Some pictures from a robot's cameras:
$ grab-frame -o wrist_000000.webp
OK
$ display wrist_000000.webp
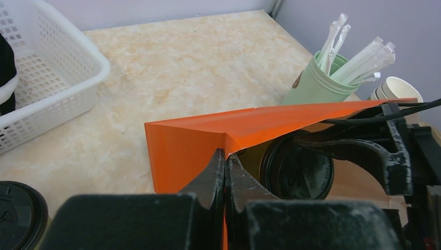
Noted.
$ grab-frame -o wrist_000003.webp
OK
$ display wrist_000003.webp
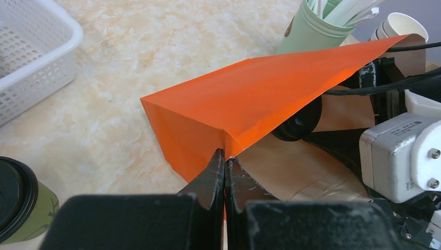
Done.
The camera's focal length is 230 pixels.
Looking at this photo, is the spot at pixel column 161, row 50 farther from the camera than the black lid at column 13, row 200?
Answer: yes
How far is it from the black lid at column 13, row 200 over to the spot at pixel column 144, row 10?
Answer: Roughly 0.463 m in a straight line.
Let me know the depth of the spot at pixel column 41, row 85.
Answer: I'd say 0.349 m.
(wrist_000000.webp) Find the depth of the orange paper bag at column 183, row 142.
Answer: Approximately 0.194 m.
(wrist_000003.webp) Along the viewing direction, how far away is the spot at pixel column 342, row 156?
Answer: About 0.238 m.
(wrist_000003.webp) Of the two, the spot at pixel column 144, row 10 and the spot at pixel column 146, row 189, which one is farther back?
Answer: The more distant is the spot at pixel column 144, row 10.
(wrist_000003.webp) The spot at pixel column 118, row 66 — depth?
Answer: 0.450 m or so.
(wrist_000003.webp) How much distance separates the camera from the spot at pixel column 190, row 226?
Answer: Depth: 0.032 m.
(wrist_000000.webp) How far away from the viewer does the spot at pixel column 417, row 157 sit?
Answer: It's 0.150 m away.
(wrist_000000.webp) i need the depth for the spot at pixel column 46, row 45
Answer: 0.446 m, roughly.
